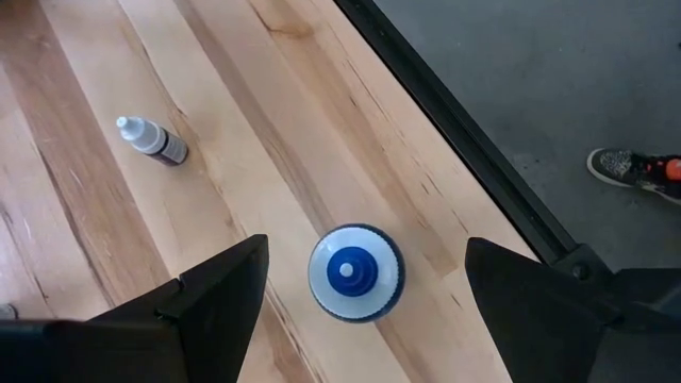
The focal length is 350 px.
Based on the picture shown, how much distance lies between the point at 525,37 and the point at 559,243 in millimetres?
1162

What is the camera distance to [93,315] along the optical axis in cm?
20.4

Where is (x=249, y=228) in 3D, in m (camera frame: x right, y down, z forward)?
(-0.056, 0.020, 0.207)

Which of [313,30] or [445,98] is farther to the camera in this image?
[313,30]

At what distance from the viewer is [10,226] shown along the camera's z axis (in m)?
0.222

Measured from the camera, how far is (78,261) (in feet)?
0.696

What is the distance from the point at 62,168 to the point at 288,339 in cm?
19.0

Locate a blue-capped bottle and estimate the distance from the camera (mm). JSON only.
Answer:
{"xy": [355, 271], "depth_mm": 97}

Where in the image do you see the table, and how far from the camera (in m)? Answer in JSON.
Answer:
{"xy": [223, 128], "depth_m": 0.224}

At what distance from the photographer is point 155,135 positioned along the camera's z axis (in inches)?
7.67

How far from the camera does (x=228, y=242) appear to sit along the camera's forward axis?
207mm

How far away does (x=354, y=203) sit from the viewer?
0.205 meters

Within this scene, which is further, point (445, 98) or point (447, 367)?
point (445, 98)

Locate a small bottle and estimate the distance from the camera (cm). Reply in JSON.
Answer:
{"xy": [152, 140], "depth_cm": 19.4}

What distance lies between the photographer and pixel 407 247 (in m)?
0.196

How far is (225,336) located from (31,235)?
227mm

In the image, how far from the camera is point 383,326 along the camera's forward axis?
7.43 inches

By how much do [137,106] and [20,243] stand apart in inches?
4.47

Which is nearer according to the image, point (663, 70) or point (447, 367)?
point (447, 367)

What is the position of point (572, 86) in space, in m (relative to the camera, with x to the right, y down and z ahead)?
(0.706, -0.332, 1.048)
